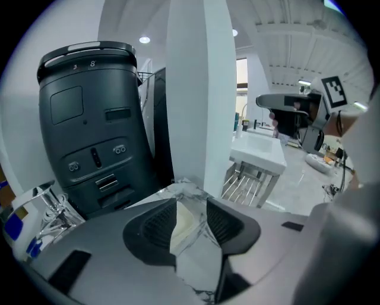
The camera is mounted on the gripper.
* **straight-line distance point x=220, y=175 to point x=216, y=93 (inches):** 14.0
* **depth at point x=216, y=93 (inches):** 9.1
* **point x=148, y=118 z distance from camera (inches):** 28.3
